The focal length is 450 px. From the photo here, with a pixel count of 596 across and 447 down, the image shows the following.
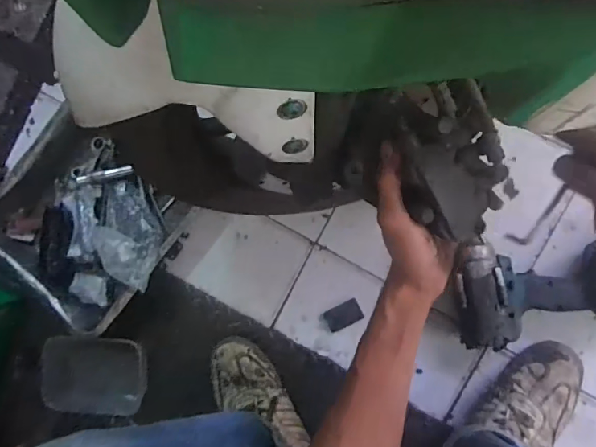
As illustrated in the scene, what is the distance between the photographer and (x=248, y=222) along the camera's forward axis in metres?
0.743

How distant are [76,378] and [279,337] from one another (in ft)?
1.103

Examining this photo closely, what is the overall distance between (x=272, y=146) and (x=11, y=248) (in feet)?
2.127

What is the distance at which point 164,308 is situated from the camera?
751 millimetres

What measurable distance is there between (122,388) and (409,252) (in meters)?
0.592

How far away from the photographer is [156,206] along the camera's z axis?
752mm

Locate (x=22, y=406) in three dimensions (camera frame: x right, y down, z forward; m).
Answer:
(-0.490, 0.326, 0.844)

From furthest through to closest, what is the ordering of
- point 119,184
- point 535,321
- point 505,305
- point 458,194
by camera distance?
1. point 119,184
2. point 535,321
3. point 505,305
4. point 458,194

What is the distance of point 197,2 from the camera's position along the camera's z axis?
0.132 m

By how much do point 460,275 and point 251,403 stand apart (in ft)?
1.178

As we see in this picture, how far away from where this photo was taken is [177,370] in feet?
2.503

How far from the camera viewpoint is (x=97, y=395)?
0.762 m

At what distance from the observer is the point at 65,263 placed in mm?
768

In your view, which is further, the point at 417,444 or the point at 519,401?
the point at 417,444

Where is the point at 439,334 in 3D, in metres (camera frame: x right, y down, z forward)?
(0.216, 0.169, 0.677)

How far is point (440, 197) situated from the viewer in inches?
14.07

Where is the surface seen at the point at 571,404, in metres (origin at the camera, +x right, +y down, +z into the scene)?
(0.369, 0.245, 0.588)

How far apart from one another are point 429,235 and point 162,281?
1.657ft

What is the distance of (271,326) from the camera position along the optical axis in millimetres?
730

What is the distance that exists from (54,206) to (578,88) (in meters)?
0.825

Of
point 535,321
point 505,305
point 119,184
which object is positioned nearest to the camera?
point 505,305

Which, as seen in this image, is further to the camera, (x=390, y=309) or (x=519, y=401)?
(x=519, y=401)

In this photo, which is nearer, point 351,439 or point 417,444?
point 351,439
